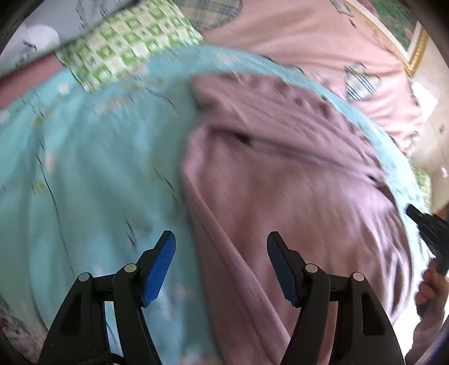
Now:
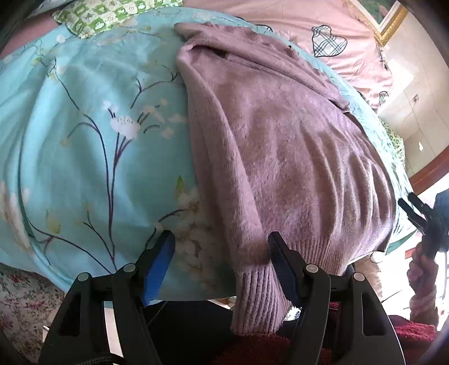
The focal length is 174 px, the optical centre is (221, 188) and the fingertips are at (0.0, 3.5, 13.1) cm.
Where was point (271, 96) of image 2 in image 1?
[300, 214]
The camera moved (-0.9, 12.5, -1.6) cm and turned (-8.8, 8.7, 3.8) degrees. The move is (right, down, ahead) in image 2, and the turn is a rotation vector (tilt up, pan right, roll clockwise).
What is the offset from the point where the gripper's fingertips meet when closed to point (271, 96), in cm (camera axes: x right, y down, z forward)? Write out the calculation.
Same point in image 1: (300, 214)
Lens distortion: too large to triangulate
Depth by eye ≈ 21.2 cm
Right of the camera ≈ 7.1 cm
Down from the camera ≈ -13.0 cm
From the fingertips = (right, down, depth) - fingertips = (7.1, -13.0, 21.2) - (0.0, 3.5, 13.1) = (7.1, -16.5, 8.1) cm
Between the fingers? no
